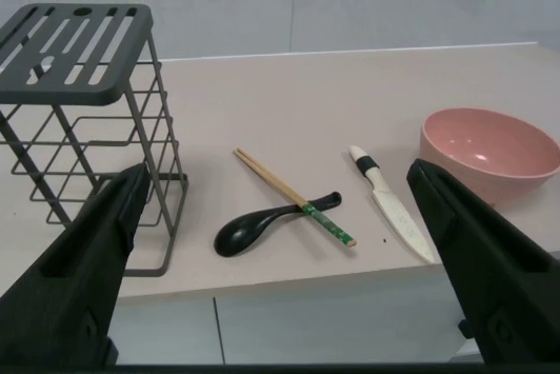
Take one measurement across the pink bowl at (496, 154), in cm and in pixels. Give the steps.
Actual size ~ 15.0 cm
Edges: (434, 113), (540, 183)
Size in pixels = sqrt((540 - 434)**2 + (183 - 113)**2) = 127 px
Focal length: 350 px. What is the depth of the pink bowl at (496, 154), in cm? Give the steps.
Depth = focal length * actual size / size in pixels = 350 * 15.0 / 127 = 41.3 cm
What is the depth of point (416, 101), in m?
0.61
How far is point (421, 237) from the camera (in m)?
0.37
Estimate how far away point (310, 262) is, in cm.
35.2
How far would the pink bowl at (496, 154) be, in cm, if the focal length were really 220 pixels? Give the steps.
Depth = focal length * actual size / size in pixels = 220 * 15.0 / 127 = 26.0 cm
